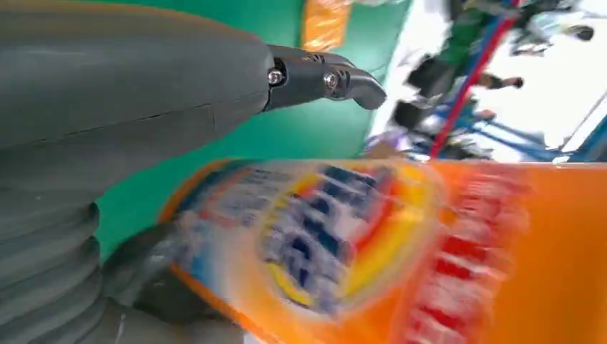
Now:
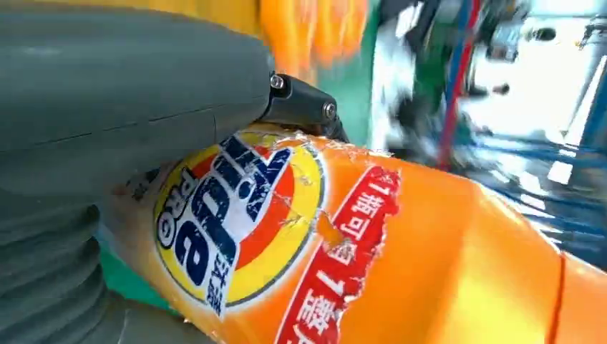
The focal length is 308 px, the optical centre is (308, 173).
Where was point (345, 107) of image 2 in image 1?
[372, 53]
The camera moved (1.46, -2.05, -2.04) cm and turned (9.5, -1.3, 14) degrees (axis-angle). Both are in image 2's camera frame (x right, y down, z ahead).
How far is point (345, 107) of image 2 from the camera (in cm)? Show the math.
Match in image 1: (372, 53)
Lens distortion: small
Without the rotation = (372, 53) rotated by (-9.5, 1.3, -14) degrees = (352, 96)
Parallax in y = 96 − 107 = -11 px
Pixels from centre = 96 − 173 = -77 px
Depth = (focal length × move down − pixels from centre × move ahead) / parallax = (308 × (-2.05) − (-77) × (-2.04)) / (-11) = (-631.4 − 157.08) / (-11) = -788.48 / (-11) = 71.7 cm
